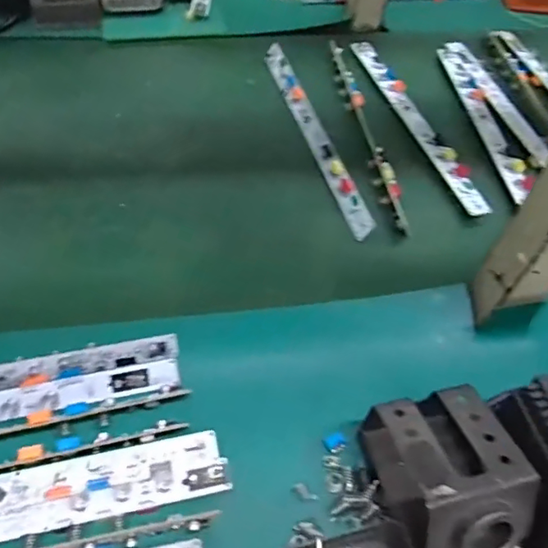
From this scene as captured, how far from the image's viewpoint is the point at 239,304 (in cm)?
44.1

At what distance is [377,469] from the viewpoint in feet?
1.148

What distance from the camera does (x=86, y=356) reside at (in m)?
0.374

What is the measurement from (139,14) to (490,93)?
427 mm

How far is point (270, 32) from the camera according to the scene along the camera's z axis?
0.669 meters

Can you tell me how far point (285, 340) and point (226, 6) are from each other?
0.487 meters

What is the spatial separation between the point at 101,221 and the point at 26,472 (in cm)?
21.1

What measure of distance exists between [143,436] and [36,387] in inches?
3.19

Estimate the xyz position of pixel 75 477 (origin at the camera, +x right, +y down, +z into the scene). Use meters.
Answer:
(-0.123, 0.125, 0.331)

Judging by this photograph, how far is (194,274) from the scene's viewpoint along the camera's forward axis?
449 mm

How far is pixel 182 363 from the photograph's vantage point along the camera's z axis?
38.5cm

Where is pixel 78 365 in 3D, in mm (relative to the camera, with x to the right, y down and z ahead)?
(-136, 64, 372)

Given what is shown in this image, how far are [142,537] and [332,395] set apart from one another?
0.505ft

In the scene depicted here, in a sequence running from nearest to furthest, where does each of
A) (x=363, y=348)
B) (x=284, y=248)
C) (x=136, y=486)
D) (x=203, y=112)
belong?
(x=136, y=486) < (x=363, y=348) < (x=284, y=248) < (x=203, y=112)

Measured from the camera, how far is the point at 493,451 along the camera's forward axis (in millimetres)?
305

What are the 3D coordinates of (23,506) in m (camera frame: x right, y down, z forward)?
(-0.151, 0.140, 0.322)

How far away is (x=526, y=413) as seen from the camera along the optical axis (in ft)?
1.051

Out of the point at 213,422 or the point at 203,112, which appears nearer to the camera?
the point at 213,422

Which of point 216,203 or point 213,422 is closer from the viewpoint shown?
point 213,422

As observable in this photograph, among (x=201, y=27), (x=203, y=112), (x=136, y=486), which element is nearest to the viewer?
(x=136, y=486)

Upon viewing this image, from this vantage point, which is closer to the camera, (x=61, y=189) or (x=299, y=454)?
(x=299, y=454)

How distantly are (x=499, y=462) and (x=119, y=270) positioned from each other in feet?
1.011

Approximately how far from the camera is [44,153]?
0.491 meters
